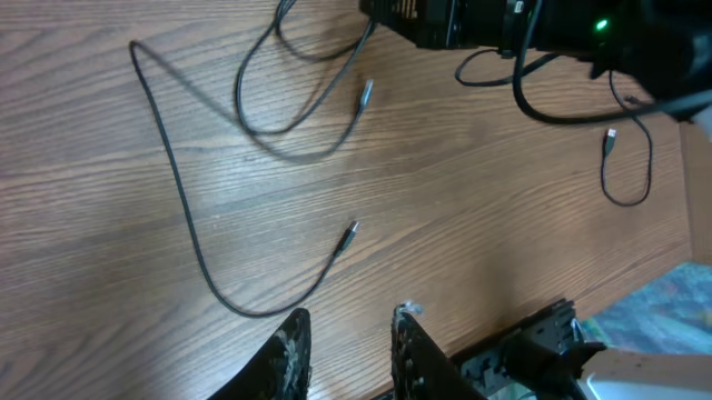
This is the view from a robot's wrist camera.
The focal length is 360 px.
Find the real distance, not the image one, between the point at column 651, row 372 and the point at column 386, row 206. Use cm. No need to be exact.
31 centimeters
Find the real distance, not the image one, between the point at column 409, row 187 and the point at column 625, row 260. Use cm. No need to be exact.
50 centimeters
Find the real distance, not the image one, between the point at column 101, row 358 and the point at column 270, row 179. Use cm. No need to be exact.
24 centimeters
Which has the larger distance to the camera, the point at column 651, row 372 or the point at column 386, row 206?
the point at column 386, row 206
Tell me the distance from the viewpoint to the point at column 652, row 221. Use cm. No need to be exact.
71 centimeters
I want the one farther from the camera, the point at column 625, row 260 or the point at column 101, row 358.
the point at column 625, row 260
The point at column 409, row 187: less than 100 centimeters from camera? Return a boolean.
true
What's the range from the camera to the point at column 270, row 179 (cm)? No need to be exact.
41 centimeters
